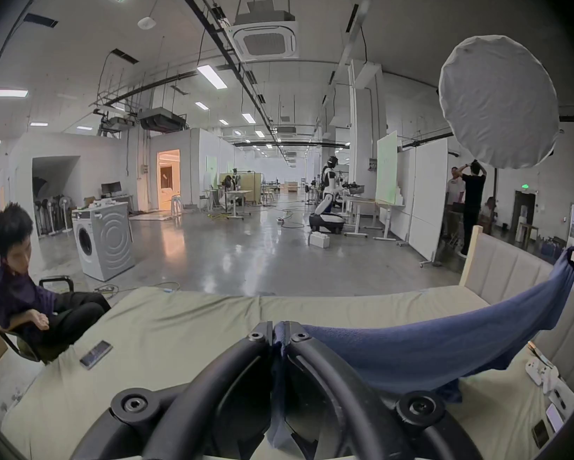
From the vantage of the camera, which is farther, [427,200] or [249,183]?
[249,183]

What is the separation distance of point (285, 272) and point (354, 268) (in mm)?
894

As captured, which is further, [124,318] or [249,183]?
[249,183]

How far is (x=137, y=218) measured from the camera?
5.139 metres

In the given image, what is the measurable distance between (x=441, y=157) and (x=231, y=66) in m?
4.216

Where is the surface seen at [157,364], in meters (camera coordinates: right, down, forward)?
(-0.412, 0.430, 0.455)

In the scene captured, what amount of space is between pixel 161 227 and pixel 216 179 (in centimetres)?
342.1

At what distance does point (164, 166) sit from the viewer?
620.1 centimetres

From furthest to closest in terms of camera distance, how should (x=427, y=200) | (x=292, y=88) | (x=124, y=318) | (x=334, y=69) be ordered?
(x=292, y=88) > (x=334, y=69) > (x=427, y=200) > (x=124, y=318)

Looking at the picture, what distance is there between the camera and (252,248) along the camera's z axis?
3072mm

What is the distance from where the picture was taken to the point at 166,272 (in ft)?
6.821

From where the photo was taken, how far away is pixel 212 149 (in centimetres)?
671.1

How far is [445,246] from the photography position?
135.89 inches

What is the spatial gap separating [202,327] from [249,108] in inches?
293.07

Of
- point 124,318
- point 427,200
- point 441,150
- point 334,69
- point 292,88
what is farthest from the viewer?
point 292,88

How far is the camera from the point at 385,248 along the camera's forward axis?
3147mm

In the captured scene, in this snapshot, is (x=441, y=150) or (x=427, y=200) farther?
(x=427, y=200)

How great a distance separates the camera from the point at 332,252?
9.821 feet

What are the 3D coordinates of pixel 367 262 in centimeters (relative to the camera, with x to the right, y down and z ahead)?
(110.3, 43.9, 257.6)

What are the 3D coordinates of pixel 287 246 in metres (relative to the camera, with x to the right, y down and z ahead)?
(0.004, 0.267, 3.227)

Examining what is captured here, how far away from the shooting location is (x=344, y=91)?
5507 mm

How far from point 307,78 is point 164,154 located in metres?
5.637

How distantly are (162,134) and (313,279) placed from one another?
7.373 m
